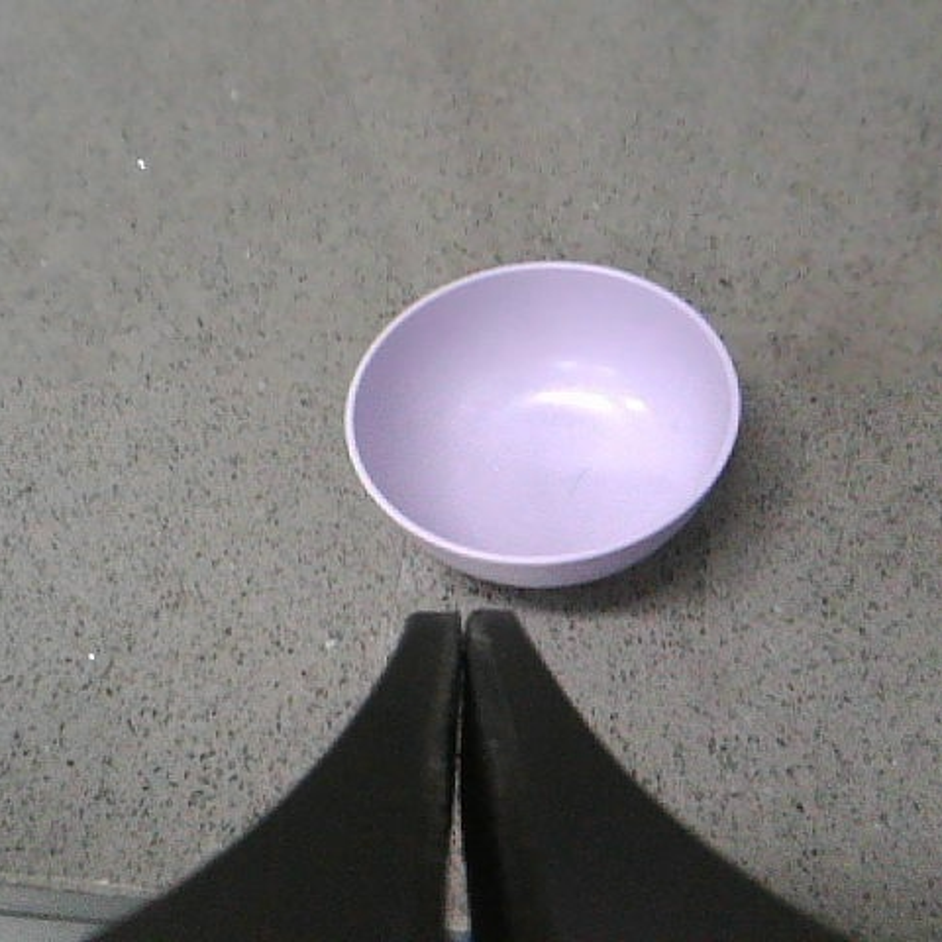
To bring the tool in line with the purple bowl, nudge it right.
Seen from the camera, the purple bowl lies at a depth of 38.1cm.
